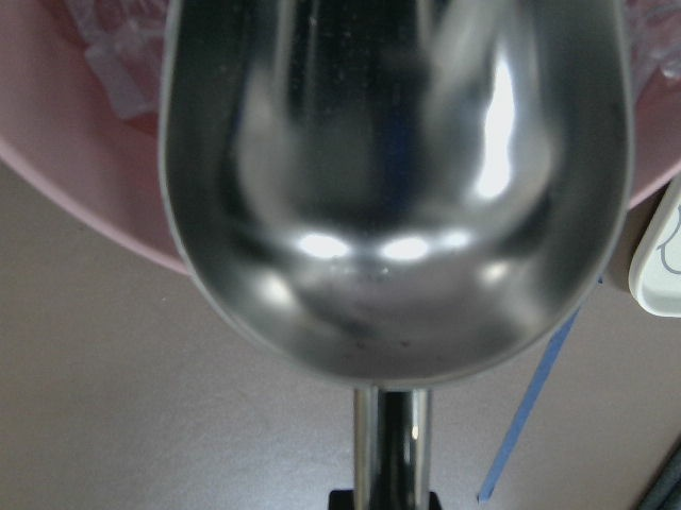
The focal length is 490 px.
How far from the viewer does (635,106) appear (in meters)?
0.137

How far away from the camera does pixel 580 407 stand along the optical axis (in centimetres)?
32.5

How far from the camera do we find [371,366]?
3.89 inches

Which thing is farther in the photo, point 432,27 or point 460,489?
point 460,489

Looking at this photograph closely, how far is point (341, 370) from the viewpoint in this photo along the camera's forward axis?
9.9 cm

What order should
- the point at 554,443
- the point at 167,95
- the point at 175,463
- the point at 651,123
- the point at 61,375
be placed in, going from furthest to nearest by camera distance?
the point at 554,443
the point at 175,463
the point at 61,375
the point at 651,123
the point at 167,95

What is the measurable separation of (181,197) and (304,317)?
3.4cm

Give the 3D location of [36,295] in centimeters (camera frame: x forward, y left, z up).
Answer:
(21.3, 13.2, -1.9)

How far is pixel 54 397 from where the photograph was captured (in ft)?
0.790

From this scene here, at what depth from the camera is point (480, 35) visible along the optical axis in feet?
0.340

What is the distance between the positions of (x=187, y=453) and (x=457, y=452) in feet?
0.555

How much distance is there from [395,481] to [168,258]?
0.236ft

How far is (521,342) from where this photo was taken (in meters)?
0.107

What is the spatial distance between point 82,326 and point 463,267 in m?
0.191

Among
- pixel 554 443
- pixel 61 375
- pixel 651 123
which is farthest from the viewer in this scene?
pixel 554 443

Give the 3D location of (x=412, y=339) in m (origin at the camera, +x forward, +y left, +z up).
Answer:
(0.100, -0.014, -0.018)

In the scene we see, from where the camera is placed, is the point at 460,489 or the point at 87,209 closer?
the point at 87,209

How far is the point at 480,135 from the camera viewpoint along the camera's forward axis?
0.102 meters

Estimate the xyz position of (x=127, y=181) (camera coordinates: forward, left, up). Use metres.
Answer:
(0.119, 0.052, 0.017)

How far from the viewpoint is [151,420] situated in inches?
10.22

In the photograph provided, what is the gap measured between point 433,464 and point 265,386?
137 millimetres

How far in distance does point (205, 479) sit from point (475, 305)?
0.248m
